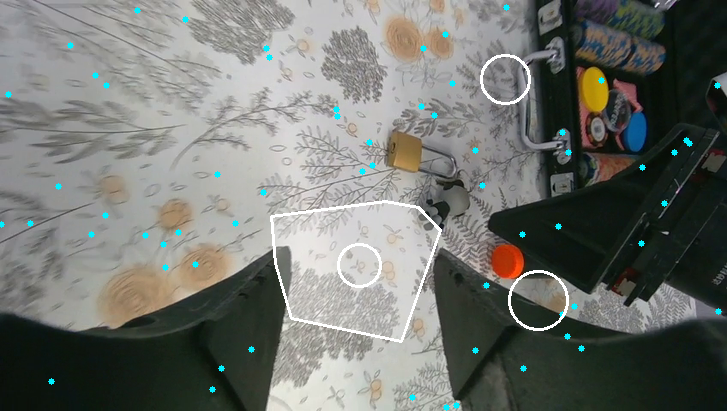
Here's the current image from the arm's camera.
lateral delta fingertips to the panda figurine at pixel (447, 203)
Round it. Right by 7 cm.
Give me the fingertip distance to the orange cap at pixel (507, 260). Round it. 24 cm.
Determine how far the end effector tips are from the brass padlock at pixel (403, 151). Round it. 17 cm.
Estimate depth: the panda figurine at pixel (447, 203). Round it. 32 cm.
